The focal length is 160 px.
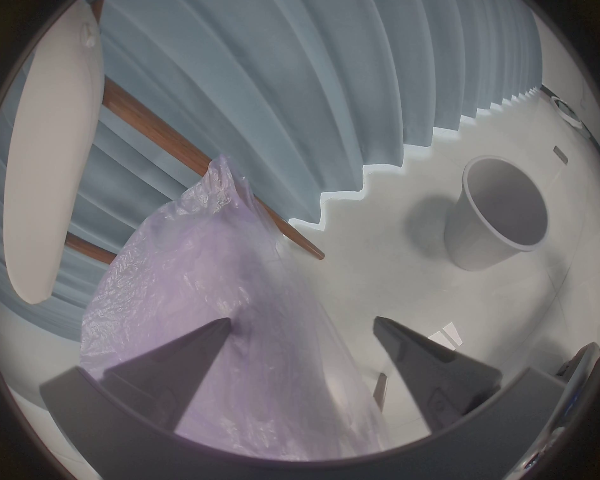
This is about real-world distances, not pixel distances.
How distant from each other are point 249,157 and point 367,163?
0.479 meters

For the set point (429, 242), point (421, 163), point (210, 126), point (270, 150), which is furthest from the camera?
point (421, 163)

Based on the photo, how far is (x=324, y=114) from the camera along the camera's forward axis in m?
0.340

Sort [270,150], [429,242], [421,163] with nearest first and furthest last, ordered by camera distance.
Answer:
[270,150] → [429,242] → [421,163]

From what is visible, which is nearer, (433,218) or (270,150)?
(270,150)

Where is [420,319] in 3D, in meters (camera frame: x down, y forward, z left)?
(0.216, 0.355, -0.326)

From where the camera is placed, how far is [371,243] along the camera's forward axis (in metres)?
0.508

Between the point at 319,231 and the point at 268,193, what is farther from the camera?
the point at 319,231

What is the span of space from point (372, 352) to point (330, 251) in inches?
13.38

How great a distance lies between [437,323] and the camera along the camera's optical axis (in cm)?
32.6

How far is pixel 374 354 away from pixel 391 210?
0.455 m

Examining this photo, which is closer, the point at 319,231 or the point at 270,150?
the point at 270,150

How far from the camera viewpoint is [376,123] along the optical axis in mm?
419

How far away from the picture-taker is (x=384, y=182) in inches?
22.27

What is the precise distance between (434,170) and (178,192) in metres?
0.831

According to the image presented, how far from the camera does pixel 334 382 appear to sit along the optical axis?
0.369 m

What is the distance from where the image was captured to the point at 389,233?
493 millimetres

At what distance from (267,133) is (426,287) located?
579 millimetres

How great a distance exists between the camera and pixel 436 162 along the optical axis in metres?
0.486

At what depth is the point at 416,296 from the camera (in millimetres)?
386

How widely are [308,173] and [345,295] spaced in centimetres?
42.1

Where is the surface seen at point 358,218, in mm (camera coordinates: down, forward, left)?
(-75, 562, -207)

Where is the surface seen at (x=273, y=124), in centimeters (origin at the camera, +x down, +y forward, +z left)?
(-29.2, 35.9, 6.6)
